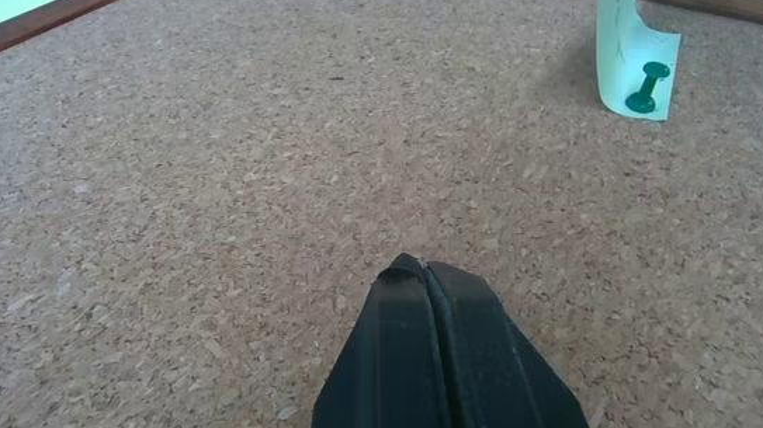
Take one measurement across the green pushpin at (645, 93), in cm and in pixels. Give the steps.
True size ≈ 1.4 cm
Endpoints: (637, 111), (661, 63)
Size in the image = √((661 − 637)² + (111 − 63)²) = 54 px
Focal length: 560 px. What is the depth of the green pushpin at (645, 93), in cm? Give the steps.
Depth = focal length × true size ÷ size in the image = 560 × 1.4 ÷ 54 = 14.5 cm
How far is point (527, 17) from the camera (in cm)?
19.4
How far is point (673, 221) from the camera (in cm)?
12.2
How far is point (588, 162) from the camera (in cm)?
13.8
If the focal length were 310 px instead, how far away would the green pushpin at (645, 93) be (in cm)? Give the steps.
Depth = focal length × true size ÷ size in the image = 310 × 1.4 ÷ 54 = 8.0 cm
